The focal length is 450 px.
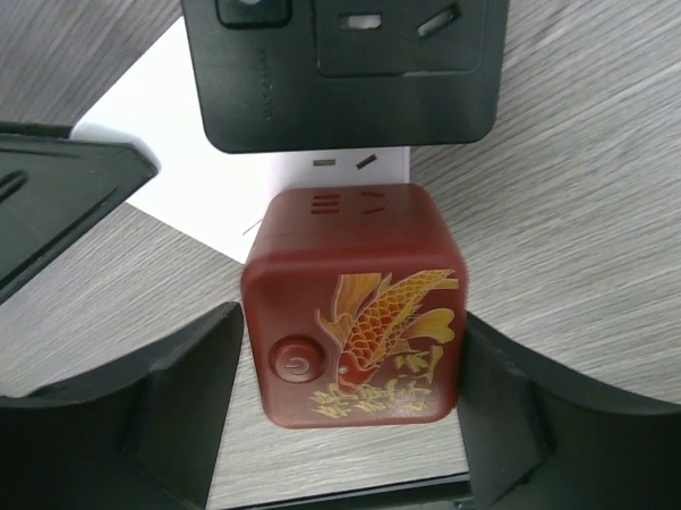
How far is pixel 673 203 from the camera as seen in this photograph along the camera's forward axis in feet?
0.508

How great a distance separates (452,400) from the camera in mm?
124

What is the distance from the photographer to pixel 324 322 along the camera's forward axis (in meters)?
0.111

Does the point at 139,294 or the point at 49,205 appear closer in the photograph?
the point at 49,205

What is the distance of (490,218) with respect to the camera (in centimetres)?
17.9

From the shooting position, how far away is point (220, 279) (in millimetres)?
241

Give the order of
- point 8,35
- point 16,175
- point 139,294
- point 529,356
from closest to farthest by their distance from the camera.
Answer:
point 529,356, point 16,175, point 8,35, point 139,294

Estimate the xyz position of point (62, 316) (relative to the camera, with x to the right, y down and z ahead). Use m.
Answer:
(-0.190, 0.042, 0.304)

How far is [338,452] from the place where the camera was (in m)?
0.276

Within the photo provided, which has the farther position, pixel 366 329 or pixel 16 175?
pixel 16 175

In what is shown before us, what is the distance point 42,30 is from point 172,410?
209 millimetres

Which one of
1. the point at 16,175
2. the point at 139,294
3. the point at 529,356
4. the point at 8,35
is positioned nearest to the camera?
the point at 529,356

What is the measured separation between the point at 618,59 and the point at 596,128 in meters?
0.022

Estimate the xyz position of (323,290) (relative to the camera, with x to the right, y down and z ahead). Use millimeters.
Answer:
(-4, 9, 107)

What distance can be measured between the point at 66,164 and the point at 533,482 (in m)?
0.153

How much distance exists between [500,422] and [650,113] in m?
0.122

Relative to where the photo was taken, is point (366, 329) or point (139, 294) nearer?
point (366, 329)

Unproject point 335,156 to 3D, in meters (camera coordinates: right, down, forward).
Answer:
(-0.002, -0.033, 0.150)

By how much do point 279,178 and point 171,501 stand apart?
0.334 ft

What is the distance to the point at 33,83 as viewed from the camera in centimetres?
22.3

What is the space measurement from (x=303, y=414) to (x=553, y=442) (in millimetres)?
73

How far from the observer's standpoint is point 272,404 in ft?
0.406

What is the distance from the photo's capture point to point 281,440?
11.33 inches
